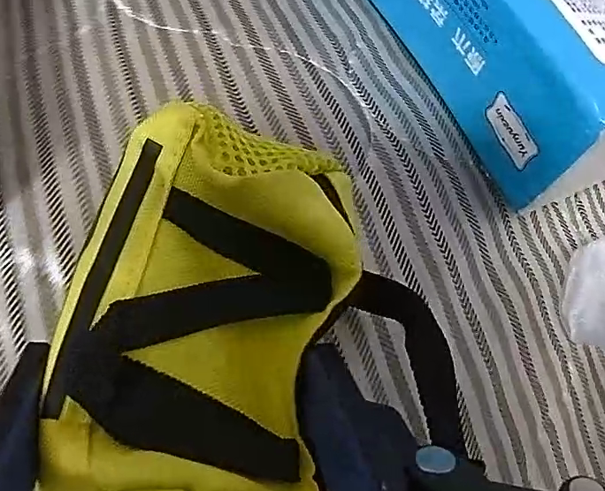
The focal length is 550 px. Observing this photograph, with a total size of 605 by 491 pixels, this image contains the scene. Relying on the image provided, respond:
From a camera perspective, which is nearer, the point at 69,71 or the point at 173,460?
the point at 173,460

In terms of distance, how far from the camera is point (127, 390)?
95 millimetres

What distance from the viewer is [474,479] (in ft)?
0.255

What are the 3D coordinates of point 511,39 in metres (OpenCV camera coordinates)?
(0.069, -0.062, 0.155)

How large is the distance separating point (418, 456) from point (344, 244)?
0.053 meters

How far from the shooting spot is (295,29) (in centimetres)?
19.7

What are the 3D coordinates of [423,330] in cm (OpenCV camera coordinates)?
(3.4, 2.3, 14.8)

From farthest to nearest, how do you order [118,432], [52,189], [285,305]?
[52,189], [285,305], [118,432]

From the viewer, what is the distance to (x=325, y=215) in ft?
0.394

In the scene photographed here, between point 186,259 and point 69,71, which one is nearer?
point 186,259

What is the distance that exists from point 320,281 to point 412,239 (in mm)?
61

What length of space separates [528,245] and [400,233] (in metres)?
0.055

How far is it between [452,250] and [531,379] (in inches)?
1.98

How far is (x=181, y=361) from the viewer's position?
10.2 cm

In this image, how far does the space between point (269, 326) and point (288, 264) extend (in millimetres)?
14

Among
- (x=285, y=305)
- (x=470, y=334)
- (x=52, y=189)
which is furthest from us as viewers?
(x=470, y=334)

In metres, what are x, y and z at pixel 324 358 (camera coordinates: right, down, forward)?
(0.005, 0.023, 0.108)

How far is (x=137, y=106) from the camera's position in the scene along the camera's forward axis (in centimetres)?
16.1

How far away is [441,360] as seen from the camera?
144 millimetres

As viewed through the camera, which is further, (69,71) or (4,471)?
(69,71)

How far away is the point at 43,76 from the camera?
15.6cm

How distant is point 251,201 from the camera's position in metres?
0.115

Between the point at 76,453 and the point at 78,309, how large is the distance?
2.8cm
